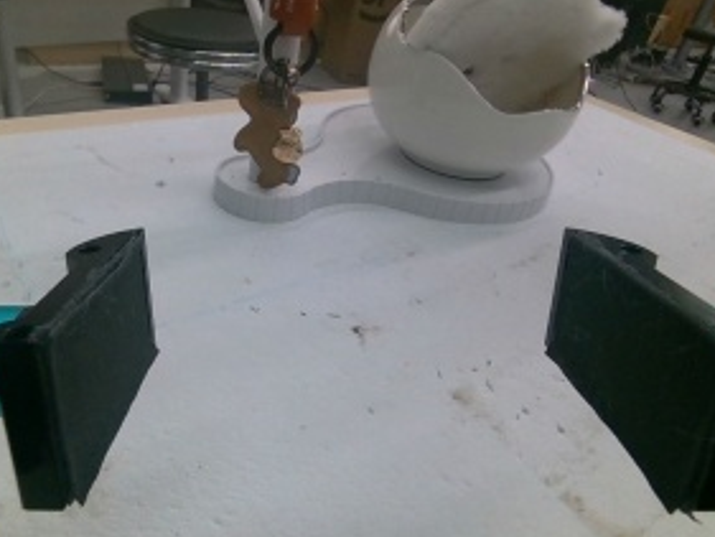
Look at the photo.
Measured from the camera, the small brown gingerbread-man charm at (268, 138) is 11.7 inches away.
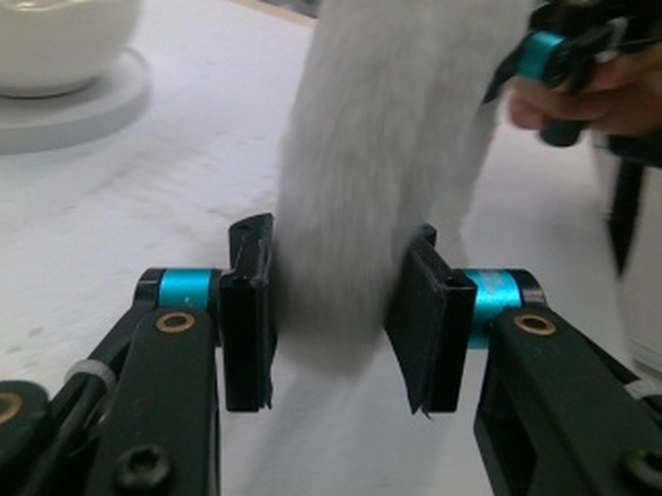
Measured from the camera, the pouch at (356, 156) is 3.6 inches away.
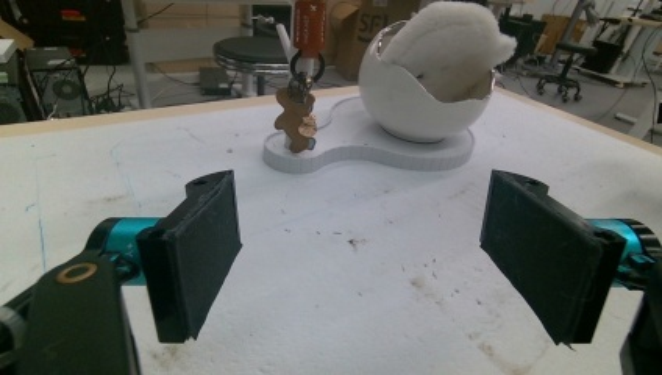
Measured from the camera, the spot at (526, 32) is 144.6 inches away.
